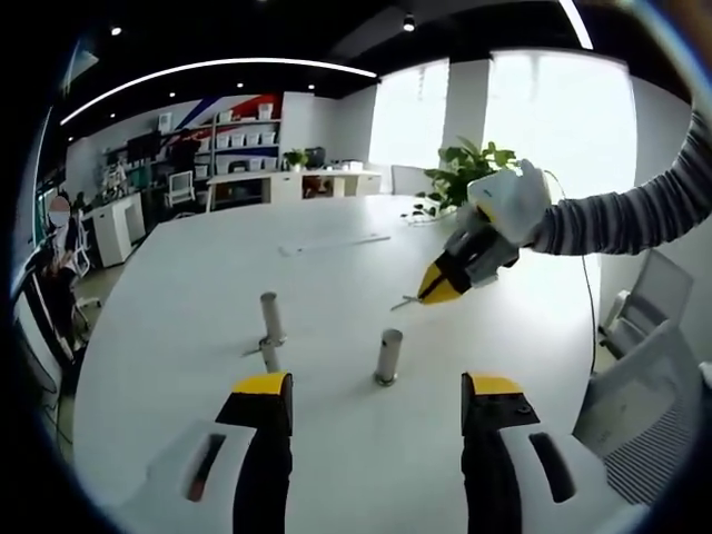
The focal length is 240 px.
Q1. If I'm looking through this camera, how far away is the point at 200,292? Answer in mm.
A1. 332

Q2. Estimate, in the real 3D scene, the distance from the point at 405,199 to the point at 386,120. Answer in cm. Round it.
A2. 332

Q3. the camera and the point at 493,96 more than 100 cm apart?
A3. yes

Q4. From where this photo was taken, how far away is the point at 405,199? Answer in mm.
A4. 1296

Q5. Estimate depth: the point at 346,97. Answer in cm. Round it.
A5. 442

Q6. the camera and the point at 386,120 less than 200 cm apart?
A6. no

